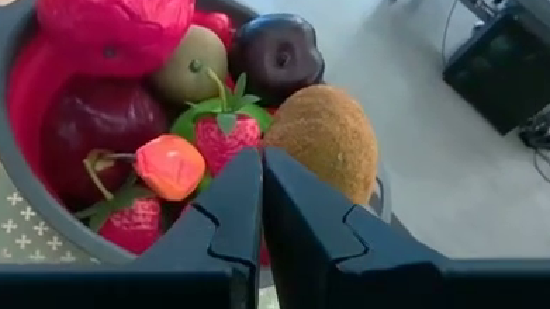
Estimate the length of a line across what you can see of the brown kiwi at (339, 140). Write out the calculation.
Actual size ≈ 5.4 cm
Edges: (282, 104), (378, 165)
Apparent size = sqrt((378 - 282)^2 + (165 - 104)^2) = 114 px
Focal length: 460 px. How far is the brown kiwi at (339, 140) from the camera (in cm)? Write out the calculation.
Depth = focal length * actual size / apparent size = 460 * 5.4 / 114 = 21.8 cm
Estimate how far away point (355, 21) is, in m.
2.638
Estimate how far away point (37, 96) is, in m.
0.234
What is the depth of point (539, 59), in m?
2.225
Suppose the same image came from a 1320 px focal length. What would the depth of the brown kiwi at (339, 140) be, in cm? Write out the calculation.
Depth = focal length * actual size / apparent size = 1320 * 5.4 / 114 = 62.5 cm
